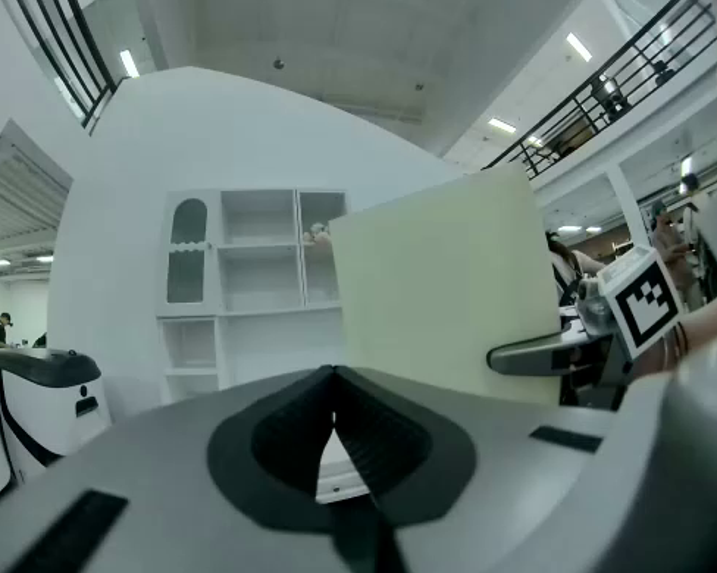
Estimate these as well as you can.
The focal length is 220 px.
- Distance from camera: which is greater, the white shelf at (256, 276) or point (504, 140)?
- Farther: point (504, 140)
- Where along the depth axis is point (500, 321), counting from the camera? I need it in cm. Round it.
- I'd say 21 centimeters.
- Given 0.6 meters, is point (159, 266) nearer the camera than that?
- no
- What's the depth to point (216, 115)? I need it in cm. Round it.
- The depth is 118 centimeters.
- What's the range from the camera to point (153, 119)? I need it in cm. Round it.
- That's 98 centimeters.
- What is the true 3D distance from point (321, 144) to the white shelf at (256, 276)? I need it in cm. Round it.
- My estimate is 109 centimeters.
